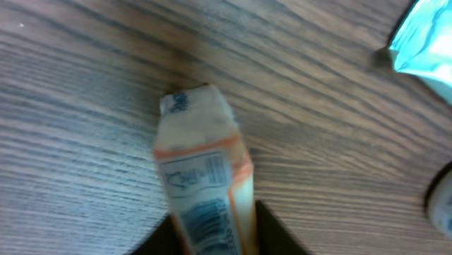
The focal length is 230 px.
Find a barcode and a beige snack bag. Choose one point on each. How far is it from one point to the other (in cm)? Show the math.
Barcode: at (205, 219), depth ≈ 6.3 cm
Beige snack bag: at (201, 156), depth ≈ 6.1 cm
Offset in the image plane ≈ 1.8 cm
Depth offset = 6.3 − 6.1 = 0.2 cm
Straight-line distance = √(offset in the image plane² + depth offset²) = √(1.8² + 0.2²) = 1.8 cm
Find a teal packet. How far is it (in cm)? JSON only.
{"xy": [421, 43], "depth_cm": 10.4}
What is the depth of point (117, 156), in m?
0.107
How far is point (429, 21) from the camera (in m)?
0.103
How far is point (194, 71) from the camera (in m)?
0.100
